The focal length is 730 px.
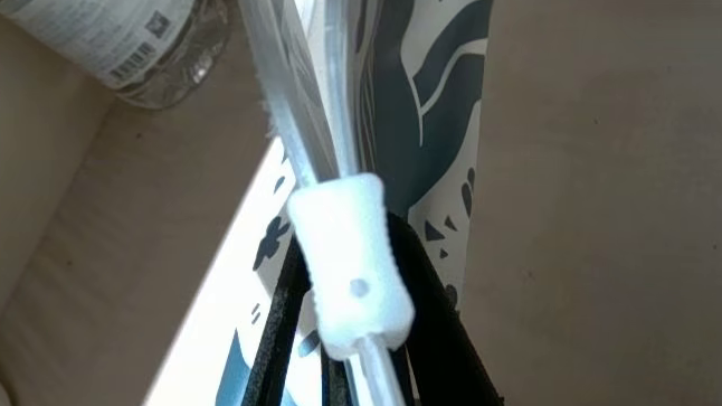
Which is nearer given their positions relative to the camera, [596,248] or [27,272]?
[596,248]

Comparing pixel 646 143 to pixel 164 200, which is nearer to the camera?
pixel 646 143

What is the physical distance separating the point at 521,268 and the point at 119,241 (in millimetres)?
198

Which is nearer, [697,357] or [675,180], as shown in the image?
[697,357]

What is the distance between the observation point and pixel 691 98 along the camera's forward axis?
189mm

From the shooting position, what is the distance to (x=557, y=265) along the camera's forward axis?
188mm

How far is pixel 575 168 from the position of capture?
0.651 feet

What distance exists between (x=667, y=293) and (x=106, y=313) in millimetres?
222

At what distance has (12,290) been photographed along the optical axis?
363 mm

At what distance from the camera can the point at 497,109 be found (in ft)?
0.734

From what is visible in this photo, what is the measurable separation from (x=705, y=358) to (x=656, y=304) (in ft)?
0.052

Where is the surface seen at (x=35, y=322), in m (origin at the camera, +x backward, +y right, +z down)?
(-0.335, -0.158, 0.058)

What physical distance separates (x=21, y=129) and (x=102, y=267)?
9.6cm

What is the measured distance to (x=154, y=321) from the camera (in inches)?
10.93

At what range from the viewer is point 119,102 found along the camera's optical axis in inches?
15.30

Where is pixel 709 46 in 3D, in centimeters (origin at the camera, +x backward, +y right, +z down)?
(-19.3, 8.6, -3.9)

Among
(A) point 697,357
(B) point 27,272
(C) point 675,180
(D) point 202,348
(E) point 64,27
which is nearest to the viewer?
(A) point 697,357

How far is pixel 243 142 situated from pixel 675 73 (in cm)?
16.4

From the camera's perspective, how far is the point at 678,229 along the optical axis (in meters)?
0.175

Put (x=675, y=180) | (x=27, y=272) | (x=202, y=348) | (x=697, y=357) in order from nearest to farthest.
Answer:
1. (x=697, y=357)
2. (x=675, y=180)
3. (x=202, y=348)
4. (x=27, y=272)

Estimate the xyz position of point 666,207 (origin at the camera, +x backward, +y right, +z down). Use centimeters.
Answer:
(-17.9, 7.1, 0.1)

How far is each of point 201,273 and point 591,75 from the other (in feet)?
0.499

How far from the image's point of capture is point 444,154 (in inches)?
5.20
